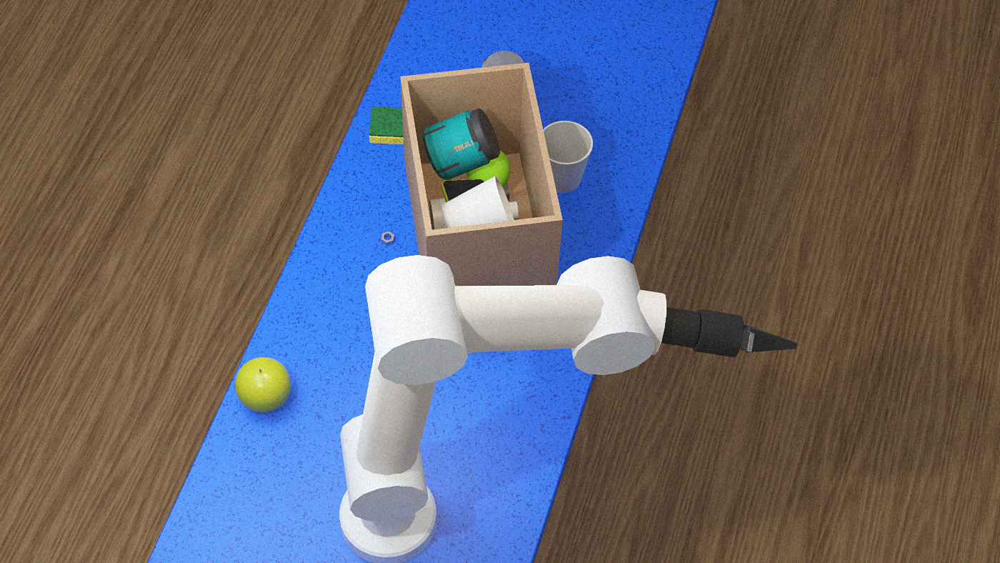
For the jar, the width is 0.4 feet.
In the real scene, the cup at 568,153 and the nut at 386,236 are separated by 1.1 feet, point to point.
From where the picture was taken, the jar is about 8.4 feet away.
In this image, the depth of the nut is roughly 8.8 feet.
